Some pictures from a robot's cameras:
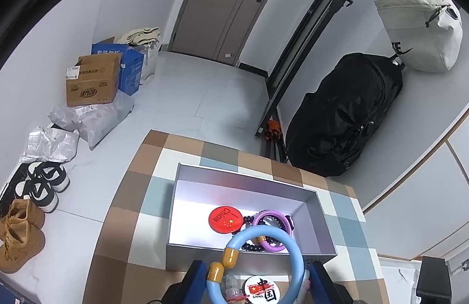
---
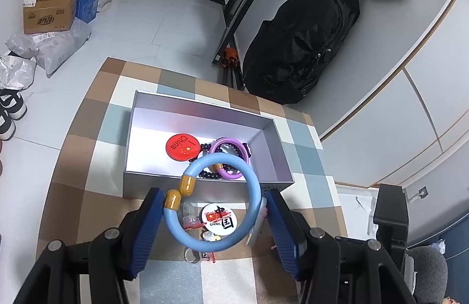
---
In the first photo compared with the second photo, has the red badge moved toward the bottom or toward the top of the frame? Toward the bottom.
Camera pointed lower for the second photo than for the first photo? Yes.
